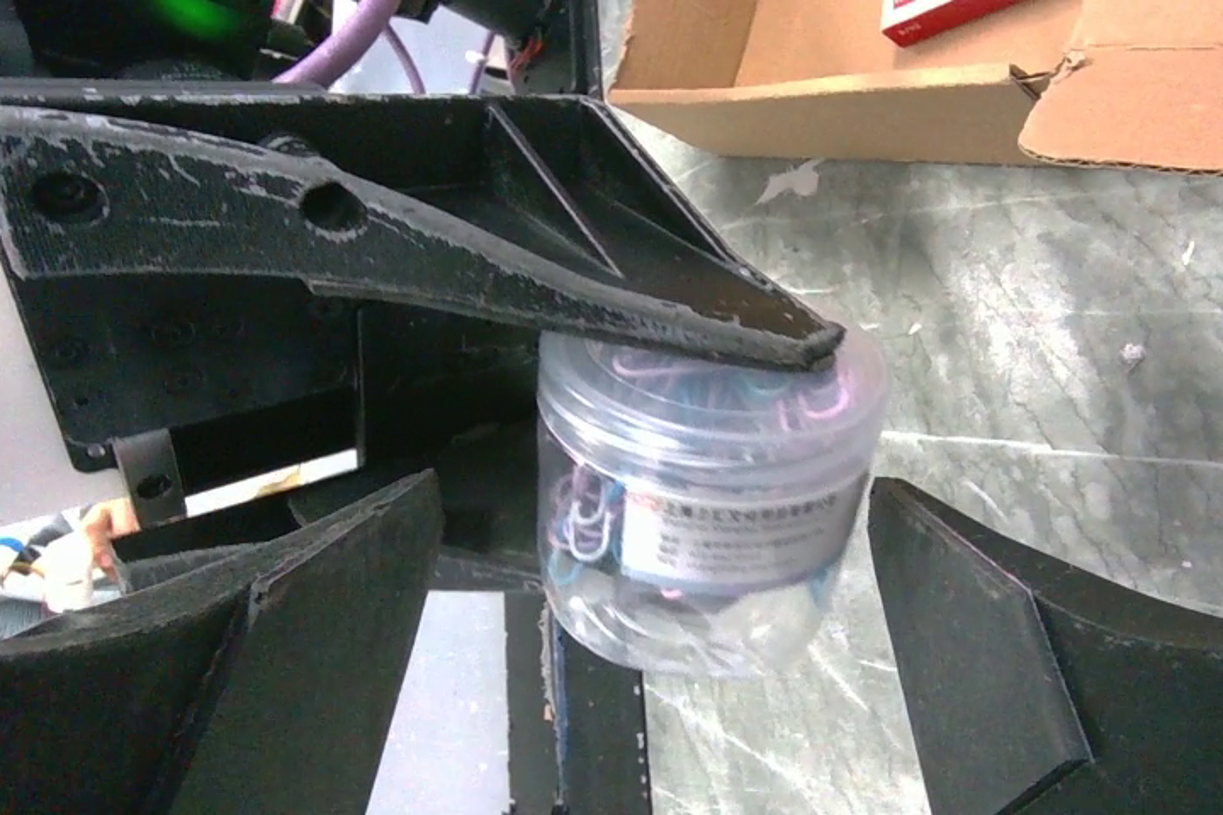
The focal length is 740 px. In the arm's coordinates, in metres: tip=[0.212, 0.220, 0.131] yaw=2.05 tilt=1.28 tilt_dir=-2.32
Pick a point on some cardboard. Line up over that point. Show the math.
Cardboard: pixel (1193, 85)
Spot straight below the gripper: (655, 496)
Error right in the picture ~ 0.092 m
Error up in the picture ~ 0.067 m
Picture right, in the arm's axes = (cos(yaw), sin(yaw)) = (cos(2.05), sin(2.05)) = (-0.461, 0.887)
Picture up, in the arm's axes = (-sin(yaw), cos(yaw)) = (-0.887, -0.461)
Move = error right * picture right + error up * picture up = 0.092 * (-0.461, 0.887) + 0.067 * (-0.887, -0.461) = (-0.102, 0.051) m
Goal = tip + move = (0.212, 0.220) + (-0.102, 0.051) = (0.110, 0.271) m
Distance to move = sqrt((-0.102)**2 + 0.051**2) = 0.114 m
Lined up before the move (within 0.02 m)? 0.114 >= 0.02, so no
